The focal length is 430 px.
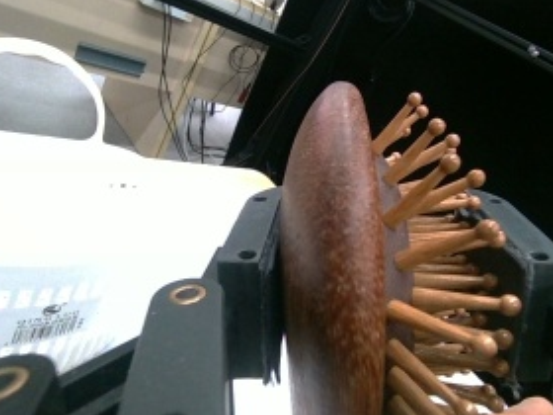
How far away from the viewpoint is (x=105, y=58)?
143.9 centimetres

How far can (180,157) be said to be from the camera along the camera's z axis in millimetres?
1826

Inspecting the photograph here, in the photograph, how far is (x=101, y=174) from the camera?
305 mm

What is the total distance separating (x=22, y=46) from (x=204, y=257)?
0.767 ft

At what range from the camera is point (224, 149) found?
1.936m

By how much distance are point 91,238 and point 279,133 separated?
1307 millimetres

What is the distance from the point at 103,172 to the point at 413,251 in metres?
0.264

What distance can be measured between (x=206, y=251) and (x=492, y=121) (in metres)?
1.040

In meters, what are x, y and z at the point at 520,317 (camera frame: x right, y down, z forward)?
(0.046, 0.021, 0.076)

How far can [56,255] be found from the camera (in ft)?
0.692

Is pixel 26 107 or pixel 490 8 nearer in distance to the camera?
pixel 490 8

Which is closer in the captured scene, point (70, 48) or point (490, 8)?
point (490, 8)

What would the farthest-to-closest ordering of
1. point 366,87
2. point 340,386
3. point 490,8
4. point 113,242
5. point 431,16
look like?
point 366,87 > point 431,16 > point 490,8 > point 113,242 > point 340,386

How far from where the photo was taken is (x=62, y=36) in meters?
1.334

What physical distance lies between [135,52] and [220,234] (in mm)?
1204

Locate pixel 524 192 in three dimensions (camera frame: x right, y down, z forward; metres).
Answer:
(0.685, -0.040, 1.109)

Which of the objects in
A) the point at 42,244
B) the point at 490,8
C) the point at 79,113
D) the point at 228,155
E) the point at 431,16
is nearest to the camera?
the point at 42,244

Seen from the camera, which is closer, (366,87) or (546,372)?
(546,372)

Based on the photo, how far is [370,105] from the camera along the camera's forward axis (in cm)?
149.2

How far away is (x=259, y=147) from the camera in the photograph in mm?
1543

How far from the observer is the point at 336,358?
0.068 m

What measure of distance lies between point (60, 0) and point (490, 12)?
1.214 metres

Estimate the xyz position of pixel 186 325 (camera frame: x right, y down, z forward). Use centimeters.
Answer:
(-1.3, 1.8, 6.8)
